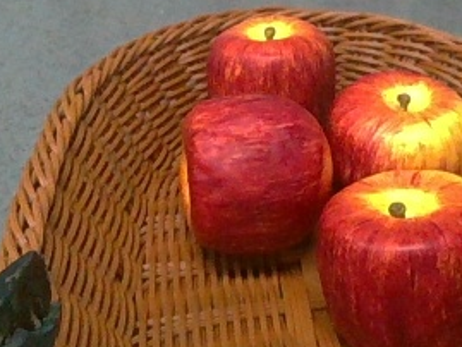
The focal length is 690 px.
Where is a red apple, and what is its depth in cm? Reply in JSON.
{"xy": [268, 54], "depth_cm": 34.0}
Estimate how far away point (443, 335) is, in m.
0.24
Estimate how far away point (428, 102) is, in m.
0.30
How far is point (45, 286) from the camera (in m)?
0.10
